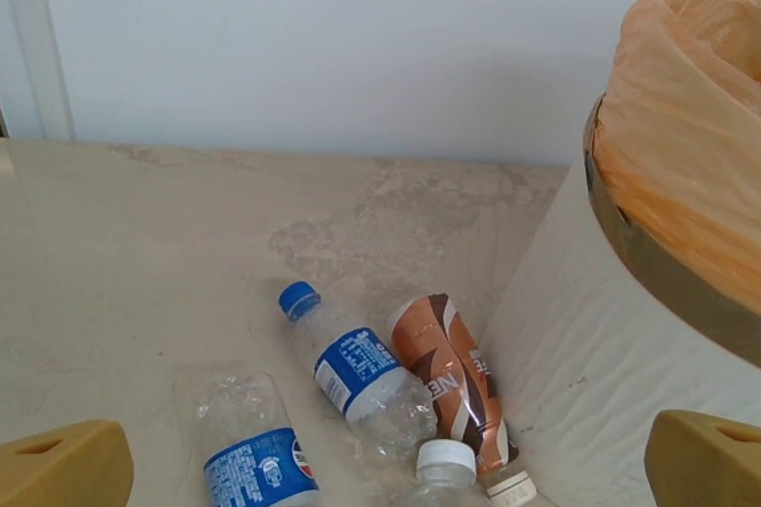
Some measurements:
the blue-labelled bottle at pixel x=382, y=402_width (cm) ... 5.4
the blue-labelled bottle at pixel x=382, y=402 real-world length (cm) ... 15.8
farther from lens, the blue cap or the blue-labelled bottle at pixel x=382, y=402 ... blue cap
